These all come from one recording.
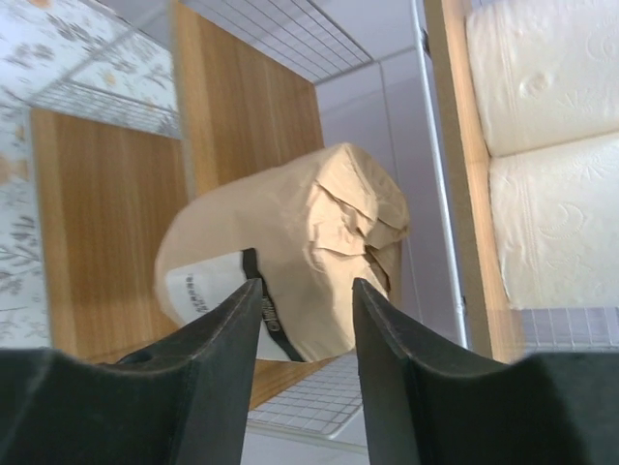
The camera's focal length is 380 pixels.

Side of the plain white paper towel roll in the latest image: right.
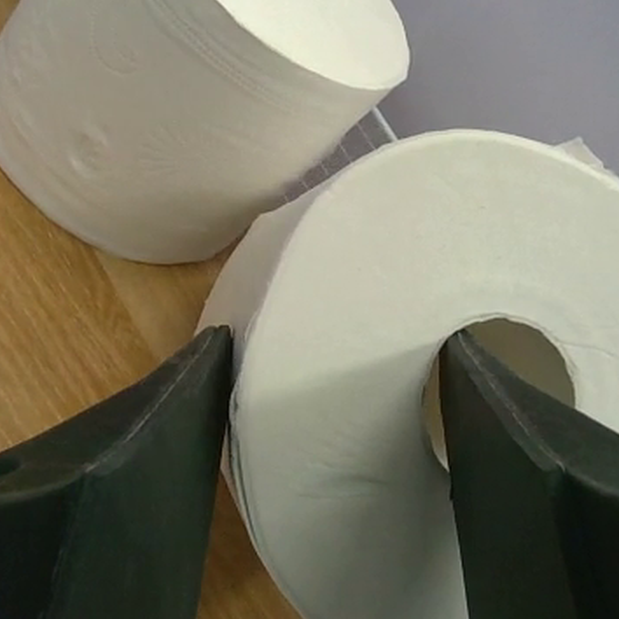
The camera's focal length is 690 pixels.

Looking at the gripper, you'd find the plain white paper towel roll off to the left in this shot.
